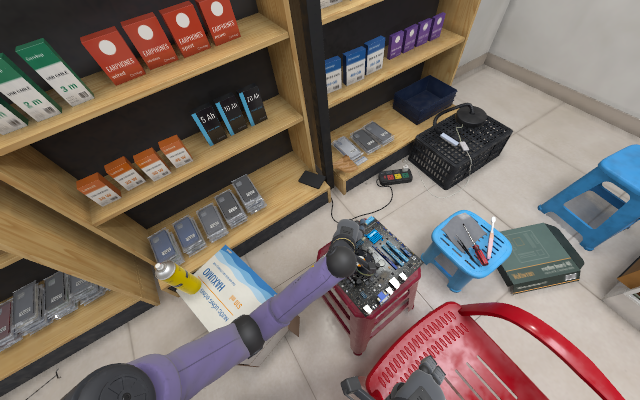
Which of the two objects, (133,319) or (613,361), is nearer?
(613,361)

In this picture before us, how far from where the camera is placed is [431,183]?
4.942 feet

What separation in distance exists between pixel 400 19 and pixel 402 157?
0.725 m

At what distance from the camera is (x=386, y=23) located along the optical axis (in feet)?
4.281

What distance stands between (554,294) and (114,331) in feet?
6.483

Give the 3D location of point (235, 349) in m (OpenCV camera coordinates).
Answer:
(-0.171, 0.302, 0.527)

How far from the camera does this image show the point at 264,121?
3.748 feet

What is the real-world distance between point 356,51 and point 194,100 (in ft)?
2.327

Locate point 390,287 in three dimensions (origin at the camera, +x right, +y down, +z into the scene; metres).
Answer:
(0.206, 0.256, 0.763)

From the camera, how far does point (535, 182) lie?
1446 millimetres

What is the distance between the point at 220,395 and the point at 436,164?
1470mm

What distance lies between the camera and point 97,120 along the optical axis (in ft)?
2.972

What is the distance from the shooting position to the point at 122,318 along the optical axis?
1186 mm

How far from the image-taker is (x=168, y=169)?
1000 millimetres

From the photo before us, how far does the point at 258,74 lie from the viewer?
112.3 centimetres

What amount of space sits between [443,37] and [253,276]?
1535 mm

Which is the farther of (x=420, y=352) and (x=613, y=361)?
(x=613, y=361)

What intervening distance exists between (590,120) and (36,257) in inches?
109.74

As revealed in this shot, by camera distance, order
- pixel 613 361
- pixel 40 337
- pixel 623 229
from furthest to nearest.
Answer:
pixel 623 229, pixel 40 337, pixel 613 361

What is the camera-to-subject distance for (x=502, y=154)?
1576 millimetres

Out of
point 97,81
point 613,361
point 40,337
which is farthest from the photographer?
point 40,337

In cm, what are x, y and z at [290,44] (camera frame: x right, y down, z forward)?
(-10.0, -52.8, 88.6)

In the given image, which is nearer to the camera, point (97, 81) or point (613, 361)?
point (97, 81)
